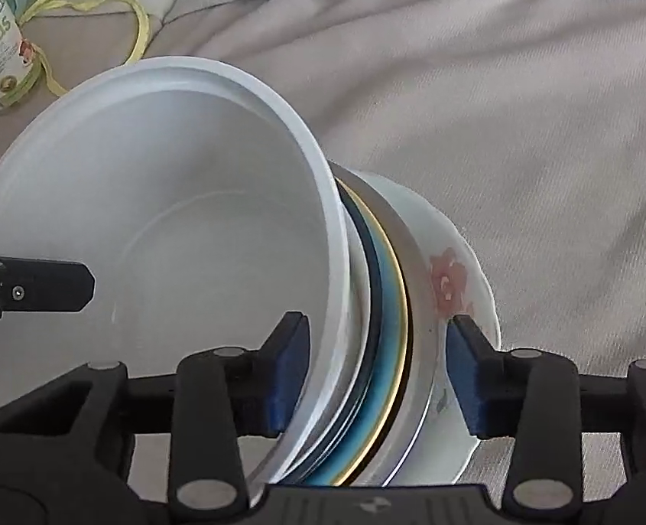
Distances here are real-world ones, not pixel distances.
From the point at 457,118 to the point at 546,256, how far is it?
10.2cm

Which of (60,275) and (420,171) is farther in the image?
(420,171)

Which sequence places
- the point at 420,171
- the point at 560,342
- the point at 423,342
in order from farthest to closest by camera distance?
the point at 420,171, the point at 560,342, the point at 423,342

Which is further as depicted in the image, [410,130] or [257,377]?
[410,130]

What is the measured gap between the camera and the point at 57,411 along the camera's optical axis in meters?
0.080

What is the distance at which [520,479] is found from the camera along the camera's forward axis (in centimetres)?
6.2

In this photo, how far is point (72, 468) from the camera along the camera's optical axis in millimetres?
63

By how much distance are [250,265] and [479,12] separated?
11.33 inches

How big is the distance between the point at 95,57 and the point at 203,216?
1.362ft

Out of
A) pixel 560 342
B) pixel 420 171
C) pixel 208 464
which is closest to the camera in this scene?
pixel 208 464

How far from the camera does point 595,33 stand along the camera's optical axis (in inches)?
12.56

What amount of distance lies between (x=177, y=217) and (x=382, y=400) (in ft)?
0.276

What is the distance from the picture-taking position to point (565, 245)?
0.860ft

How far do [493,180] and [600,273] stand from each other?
0.076 meters

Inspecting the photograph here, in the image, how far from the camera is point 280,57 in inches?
15.02

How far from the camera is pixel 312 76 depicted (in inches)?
14.40

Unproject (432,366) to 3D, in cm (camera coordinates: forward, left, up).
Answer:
(18.9, -3.6, -3.6)

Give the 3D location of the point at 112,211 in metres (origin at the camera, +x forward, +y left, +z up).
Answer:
(0.168, 0.065, 0.014)

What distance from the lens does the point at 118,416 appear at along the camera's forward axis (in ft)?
0.266

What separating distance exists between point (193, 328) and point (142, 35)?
0.415 meters

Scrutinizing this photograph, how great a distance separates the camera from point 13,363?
0.539 ft

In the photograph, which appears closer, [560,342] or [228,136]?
[228,136]

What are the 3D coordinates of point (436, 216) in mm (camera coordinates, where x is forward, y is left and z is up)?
(248, -50, 20)
